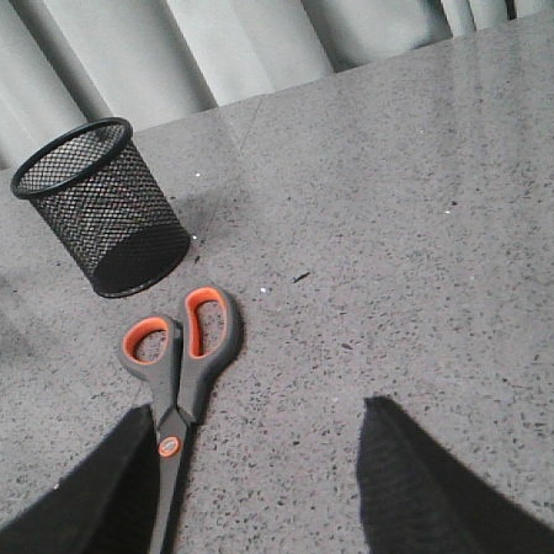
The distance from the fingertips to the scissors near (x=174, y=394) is 22 cm.
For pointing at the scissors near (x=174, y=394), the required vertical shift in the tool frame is down.
